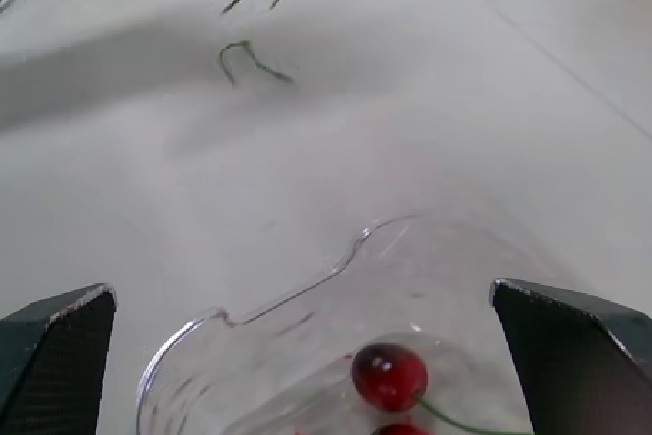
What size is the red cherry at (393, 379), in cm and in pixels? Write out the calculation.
True size ~ 3.0 cm
Edge pixels: (353, 359), (422, 393)
Size in pixels = sqrt((422 - 353)**2 + (393 - 359)**2) = 77 px
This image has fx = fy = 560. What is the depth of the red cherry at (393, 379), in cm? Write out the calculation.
Depth = focal length * true size / size in pixels = 560 * 3.0 / 77 = 21.8 cm
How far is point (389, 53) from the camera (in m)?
0.368
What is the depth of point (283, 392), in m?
0.244
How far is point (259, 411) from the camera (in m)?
0.240
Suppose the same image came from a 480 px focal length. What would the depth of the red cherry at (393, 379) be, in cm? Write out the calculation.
Depth = focal length * true size / size in pixels = 480 * 3.0 / 77 = 18.7 cm
